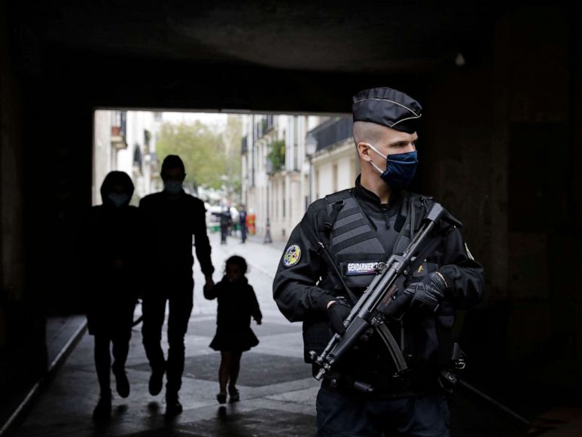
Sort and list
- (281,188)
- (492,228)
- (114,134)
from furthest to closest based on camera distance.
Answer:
(281,188)
(114,134)
(492,228)

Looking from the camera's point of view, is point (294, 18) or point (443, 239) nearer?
point (443, 239)

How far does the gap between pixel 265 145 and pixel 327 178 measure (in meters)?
21.3

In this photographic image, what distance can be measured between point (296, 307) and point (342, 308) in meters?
0.17

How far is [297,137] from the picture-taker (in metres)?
46.8

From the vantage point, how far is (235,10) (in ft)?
29.0

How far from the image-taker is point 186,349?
416 inches

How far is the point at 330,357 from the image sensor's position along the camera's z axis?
2919mm

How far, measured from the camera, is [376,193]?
320 cm

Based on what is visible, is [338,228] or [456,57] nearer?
[338,228]

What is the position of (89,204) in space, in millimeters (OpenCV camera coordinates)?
(-2798, -193, 12606)

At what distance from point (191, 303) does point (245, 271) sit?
526mm

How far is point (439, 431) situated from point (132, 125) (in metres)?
42.2

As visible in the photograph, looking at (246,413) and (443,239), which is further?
(246,413)

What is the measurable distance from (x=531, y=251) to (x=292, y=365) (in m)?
2.68

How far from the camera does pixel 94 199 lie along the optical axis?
13875 millimetres

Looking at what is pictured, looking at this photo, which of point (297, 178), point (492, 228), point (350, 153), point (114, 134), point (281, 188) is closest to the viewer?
point (492, 228)

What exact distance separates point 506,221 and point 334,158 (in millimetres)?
30095

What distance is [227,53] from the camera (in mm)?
11347

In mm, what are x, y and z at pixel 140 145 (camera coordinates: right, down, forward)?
(-8436, -4115, 50853)

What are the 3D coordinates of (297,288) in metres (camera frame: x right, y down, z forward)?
(0.02, 0.24, 3.08)

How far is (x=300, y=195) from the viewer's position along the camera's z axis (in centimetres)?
4643

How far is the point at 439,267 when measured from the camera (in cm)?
312
